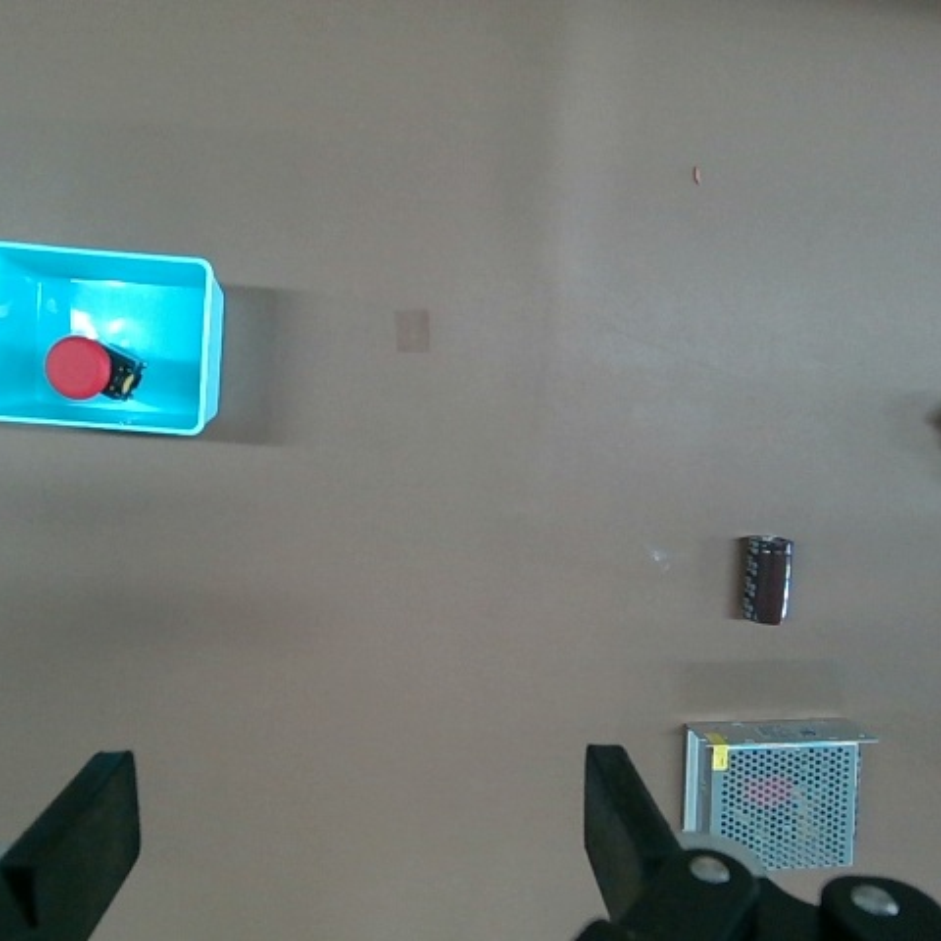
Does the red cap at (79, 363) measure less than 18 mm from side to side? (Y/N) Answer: N
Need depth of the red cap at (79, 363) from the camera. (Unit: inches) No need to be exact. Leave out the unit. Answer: 18
